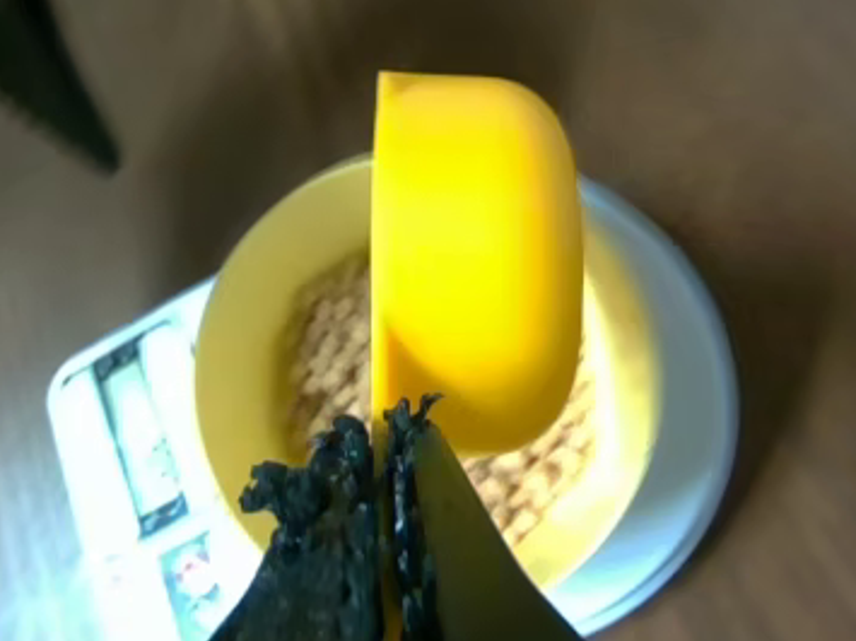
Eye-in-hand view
Q1. How long does the bright yellow scoop measure from end to end?
1: 29 mm
2: 59 mm
A1. 2

Q2. Jaw opening for the bright yellow scoop?
1: 15 mm
2: 32 mm
A2. 2

Q3. In this image, which is closer: the scale or the bright yellow scoop?
1: the bright yellow scoop
2: the scale
A3. 1

Q4. I'm wondering how far the bowl at pixel (307, 232) is from the scale at pixel (167, 555).
1: 289 mm
2: 188 mm
3: 80 mm
4: 123 mm
A4. 4

